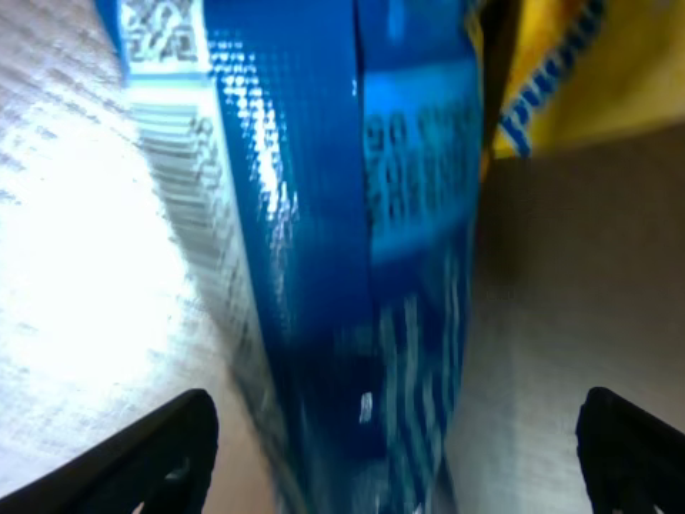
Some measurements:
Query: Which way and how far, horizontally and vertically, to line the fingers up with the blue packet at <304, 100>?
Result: Left: 7 mm, up: 67 mm
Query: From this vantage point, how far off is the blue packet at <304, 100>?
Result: 41 mm
